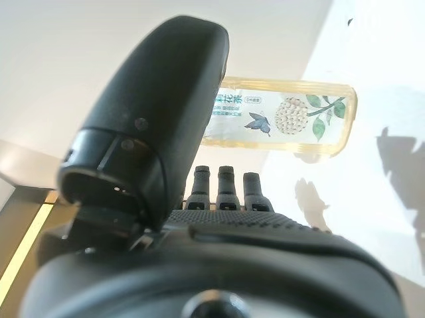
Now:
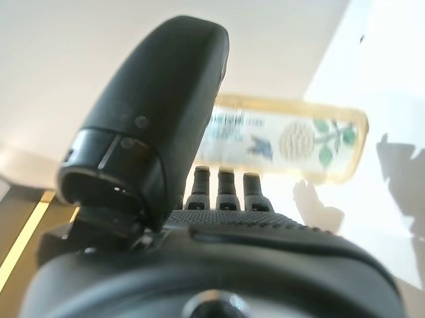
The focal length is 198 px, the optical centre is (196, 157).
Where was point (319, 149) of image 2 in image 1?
[313, 122]
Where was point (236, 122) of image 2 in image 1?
[235, 101]
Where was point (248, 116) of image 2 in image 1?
[245, 95]
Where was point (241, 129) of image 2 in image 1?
[239, 107]
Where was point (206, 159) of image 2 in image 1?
[207, 138]
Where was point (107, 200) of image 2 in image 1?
on the gripper
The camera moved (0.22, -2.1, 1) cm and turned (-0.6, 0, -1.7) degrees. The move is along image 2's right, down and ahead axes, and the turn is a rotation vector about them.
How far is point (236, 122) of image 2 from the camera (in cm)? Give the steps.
In image 1: (235, 101)
Lens distortion: small
Without the rotation = (235, 101) rotated by (0.6, 0, 1.7) degrees = (237, 100)
Shift in y = 100 - 122 = -22 px
Pixels from centre = 100 - 157 = -57 px
Depth = (focal length * move down - pixels from centre * move ahead) / shift = (198 * (-2.1) - (-57) * 1) / (-22) = (-415.8 - (-57)) / (-22) = -358.8 / (-22) = 16.3 cm
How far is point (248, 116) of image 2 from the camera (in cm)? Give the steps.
In image 1: (245, 95)
Lens distortion: small
Without the rotation = (245, 95) rotated by (0.6, 0, 1.7) degrees = (247, 94)
Shift in y = 94 - 116 = -22 px
Pixels from centre = 94 - 157 = -63 px
Depth = (focal length * move down - pixels from centre * move ahead) / shift = (198 * (-2.1) - (-63) * 1) / (-22) = (-415.8 - (-63)) / (-22) = -352.8 / (-22) = 16.0 cm
